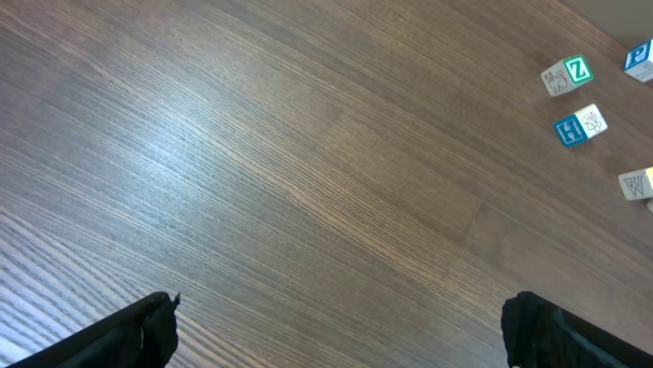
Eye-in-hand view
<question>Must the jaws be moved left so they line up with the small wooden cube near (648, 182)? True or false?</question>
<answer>False</answer>
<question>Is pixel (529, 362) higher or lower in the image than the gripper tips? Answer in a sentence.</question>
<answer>In the image, pixel (529, 362) appears lower than the gripper tips.</answer>
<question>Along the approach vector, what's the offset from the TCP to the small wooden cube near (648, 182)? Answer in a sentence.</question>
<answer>To be level with the small wooden cube near (648, 182), the gripper must still advance 25.6 cm.</answer>
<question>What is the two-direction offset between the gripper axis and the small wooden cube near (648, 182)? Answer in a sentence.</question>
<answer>Aligning the claw with the small wooden cube near (648, 182) in the gripper's own frame takes 31.7 cm to the right and 8.2 cm down.</answer>
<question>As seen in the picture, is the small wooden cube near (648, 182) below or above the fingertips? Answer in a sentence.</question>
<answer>The small wooden cube near (648, 182) appears above the fingertips in the picture.</answer>
